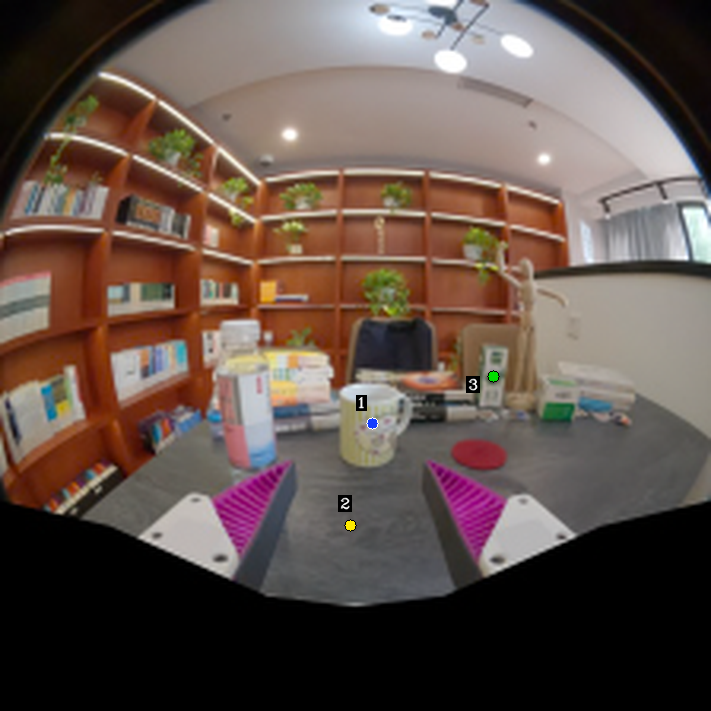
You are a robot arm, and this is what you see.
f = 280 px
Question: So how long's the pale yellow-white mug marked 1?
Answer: 11.4 cm

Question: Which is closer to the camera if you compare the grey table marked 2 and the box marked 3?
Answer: The grey table

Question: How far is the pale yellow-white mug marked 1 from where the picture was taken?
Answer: 33.8 cm

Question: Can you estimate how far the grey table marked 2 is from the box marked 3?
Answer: 44.0 cm

